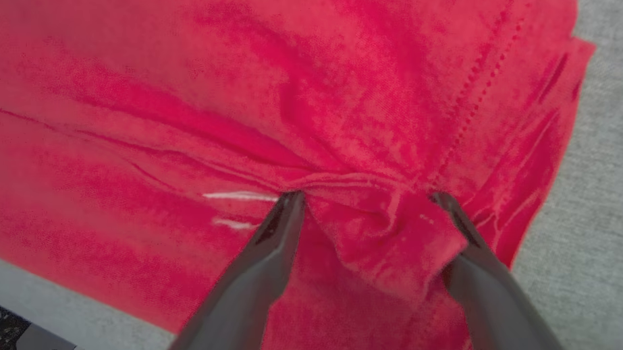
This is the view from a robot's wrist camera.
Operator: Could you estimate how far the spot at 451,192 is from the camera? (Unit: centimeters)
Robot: The camera is 9.5 centimeters from the spot at 451,192.
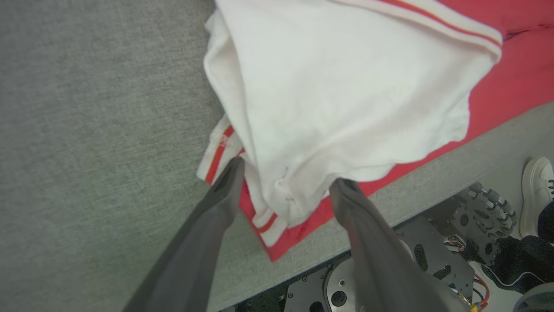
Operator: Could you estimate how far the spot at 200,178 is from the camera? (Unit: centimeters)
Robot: The camera is 10.3 centimeters from the spot at 200,178.
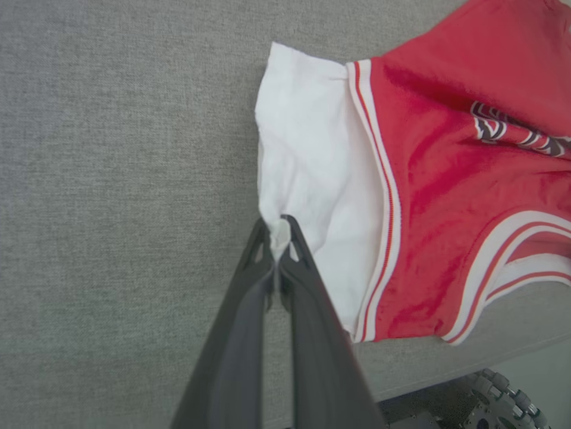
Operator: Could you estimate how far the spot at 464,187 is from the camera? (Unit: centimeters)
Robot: The camera is 20.3 centimeters from the spot at 464,187.
